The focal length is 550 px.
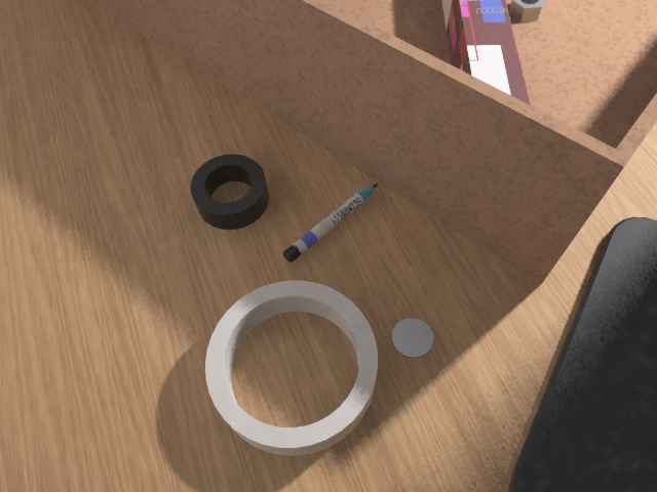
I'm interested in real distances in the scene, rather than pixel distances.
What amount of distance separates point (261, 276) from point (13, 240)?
0.175 meters

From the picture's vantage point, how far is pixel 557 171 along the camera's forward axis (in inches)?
10.78

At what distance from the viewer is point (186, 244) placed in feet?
1.220

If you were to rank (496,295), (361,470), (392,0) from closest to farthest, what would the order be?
(361,470), (496,295), (392,0)

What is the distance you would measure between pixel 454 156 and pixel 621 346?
14.7 centimetres

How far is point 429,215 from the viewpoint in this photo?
0.378 meters

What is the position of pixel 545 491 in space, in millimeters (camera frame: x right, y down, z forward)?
(111, 126, 281)

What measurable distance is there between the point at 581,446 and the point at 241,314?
0.199 meters

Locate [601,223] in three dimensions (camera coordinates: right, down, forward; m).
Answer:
(0.185, -0.015, 0.371)

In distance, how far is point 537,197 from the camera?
0.296 m

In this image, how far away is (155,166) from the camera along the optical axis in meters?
0.406

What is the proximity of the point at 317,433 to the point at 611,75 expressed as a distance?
362 mm

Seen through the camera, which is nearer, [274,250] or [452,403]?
[452,403]

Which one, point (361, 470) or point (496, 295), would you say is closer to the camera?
point (361, 470)

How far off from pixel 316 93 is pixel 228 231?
11.1cm

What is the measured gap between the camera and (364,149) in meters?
0.375

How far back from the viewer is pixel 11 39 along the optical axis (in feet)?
1.581

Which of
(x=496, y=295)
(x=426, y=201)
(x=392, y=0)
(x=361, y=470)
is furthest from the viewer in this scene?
(x=392, y=0)

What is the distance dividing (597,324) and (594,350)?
0.017m

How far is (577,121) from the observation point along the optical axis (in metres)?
0.413

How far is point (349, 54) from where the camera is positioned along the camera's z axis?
31.7 centimetres

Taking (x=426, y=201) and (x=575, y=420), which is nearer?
(x=575, y=420)

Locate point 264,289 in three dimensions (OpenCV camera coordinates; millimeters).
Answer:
(-38, 26, 327)
